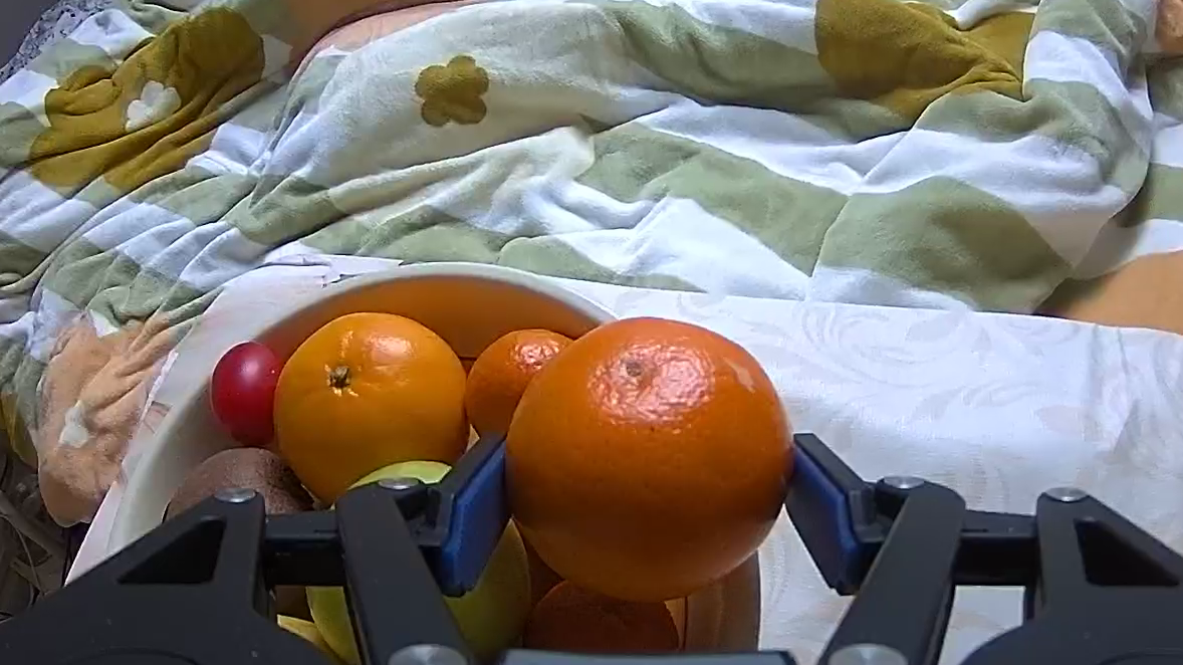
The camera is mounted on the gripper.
**Should the orange at x=648, y=448 go down or up in the frame in order to reach the cloth at x=760, y=30?**
Up.

**Horizontally in the image, is the small red fruit at x=246, y=375 on the left or the right of the cloth at x=760, y=30?**
Left.

**Which side of the image would the small red fruit at x=246, y=375 move toward on its way to the orange at x=648, y=448, the left or the right?**
Right.

